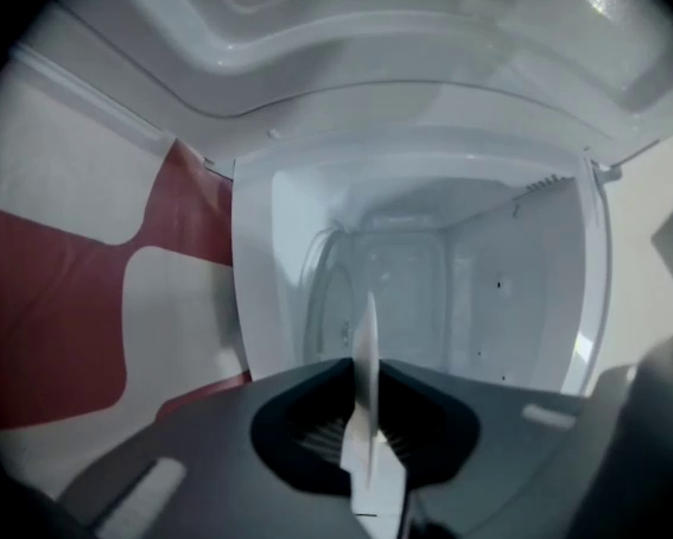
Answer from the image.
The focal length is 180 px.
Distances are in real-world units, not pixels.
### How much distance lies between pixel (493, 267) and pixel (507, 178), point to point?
15.2 cm.

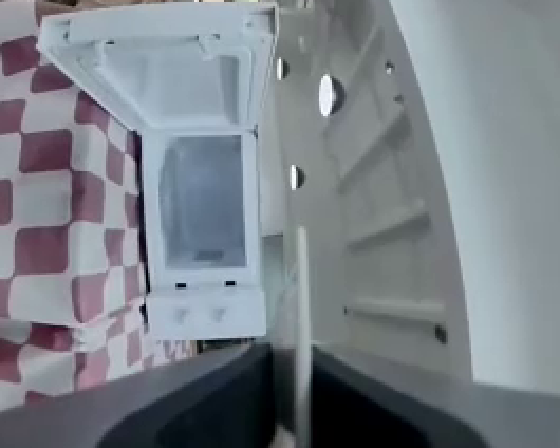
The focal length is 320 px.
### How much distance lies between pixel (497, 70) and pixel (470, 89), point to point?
42.3 cm.

